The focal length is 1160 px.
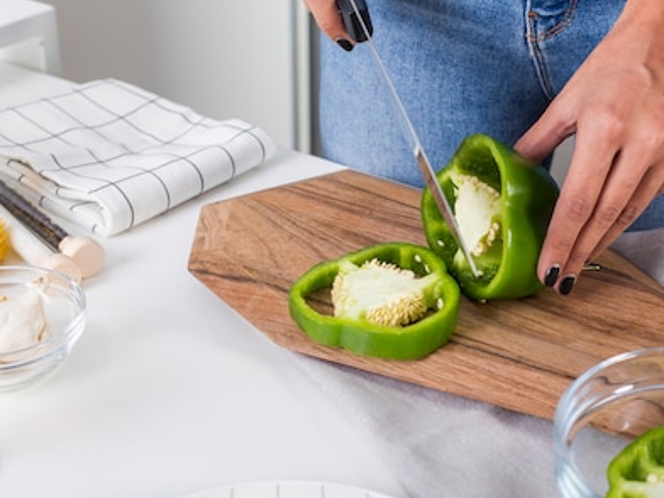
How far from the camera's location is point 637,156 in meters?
0.93

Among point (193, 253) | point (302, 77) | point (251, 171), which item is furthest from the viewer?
point (302, 77)

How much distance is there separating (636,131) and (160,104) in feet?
1.98

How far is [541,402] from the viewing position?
0.86m

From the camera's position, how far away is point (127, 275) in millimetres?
1065

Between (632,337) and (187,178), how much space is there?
475 millimetres

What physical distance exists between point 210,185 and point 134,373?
32cm

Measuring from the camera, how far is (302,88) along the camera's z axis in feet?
8.36

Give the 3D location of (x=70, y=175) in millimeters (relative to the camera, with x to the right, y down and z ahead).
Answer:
(-259, -73, 1161)

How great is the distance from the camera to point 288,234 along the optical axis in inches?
42.7

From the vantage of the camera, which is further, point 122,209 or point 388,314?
point 122,209

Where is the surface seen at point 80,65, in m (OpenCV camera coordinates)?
(-0.54, -0.40, 2.53)

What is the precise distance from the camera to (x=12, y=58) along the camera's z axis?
1.47m

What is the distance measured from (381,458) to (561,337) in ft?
0.67

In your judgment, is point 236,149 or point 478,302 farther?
point 236,149

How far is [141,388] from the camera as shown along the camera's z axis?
0.91 meters

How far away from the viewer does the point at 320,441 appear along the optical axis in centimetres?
86

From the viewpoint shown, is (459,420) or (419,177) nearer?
(459,420)

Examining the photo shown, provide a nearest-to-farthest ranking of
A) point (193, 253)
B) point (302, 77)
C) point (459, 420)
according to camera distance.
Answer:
1. point (459, 420)
2. point (193, 253)
3. point (302, 77)

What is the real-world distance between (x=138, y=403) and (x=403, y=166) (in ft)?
1.69

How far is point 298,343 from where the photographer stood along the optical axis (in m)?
0.94

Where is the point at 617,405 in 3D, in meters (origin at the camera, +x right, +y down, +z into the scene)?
(0.20, 0.11, 0.79)

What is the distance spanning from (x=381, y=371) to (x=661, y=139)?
29 centimetres
